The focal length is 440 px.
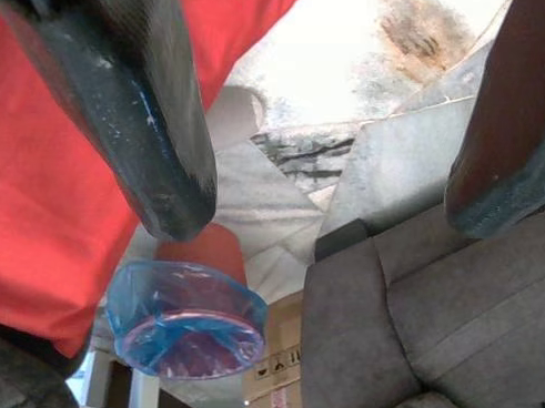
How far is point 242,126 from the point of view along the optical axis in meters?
0.778

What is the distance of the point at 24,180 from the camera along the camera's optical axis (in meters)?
0.398

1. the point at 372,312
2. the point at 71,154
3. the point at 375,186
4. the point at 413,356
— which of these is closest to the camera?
the point at 71,154

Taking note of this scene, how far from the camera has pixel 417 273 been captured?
0.796 metres

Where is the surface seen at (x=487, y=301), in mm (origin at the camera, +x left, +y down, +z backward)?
(-342, 155, -667)

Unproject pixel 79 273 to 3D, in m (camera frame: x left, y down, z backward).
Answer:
(0.195, 0.071, -0.449)

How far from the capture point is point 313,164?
897mm

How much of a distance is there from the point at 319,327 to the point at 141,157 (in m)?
0.855

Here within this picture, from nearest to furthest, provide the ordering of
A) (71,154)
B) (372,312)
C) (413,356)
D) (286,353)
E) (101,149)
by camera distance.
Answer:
1. (101,149)
2. (71,154)
3. (413,356)
4. (372,312)
5. (286,353)

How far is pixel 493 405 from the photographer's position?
720mm

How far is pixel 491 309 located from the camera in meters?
0.659

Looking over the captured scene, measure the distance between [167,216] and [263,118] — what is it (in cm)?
73.9

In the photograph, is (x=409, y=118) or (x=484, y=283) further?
(x=409, y=118)

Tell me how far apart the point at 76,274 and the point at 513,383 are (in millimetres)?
667

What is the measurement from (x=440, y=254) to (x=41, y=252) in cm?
65.6

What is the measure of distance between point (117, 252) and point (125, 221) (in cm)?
3.7

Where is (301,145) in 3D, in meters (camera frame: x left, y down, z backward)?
(-0.057, -0.113, -0.862)

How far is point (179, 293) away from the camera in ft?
2.598

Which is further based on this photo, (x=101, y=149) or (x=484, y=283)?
(x=484, y=283)

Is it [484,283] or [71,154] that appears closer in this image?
[71,154]

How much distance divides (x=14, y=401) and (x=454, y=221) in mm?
425

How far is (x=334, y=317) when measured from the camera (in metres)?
0.861

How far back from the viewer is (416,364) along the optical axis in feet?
2.328
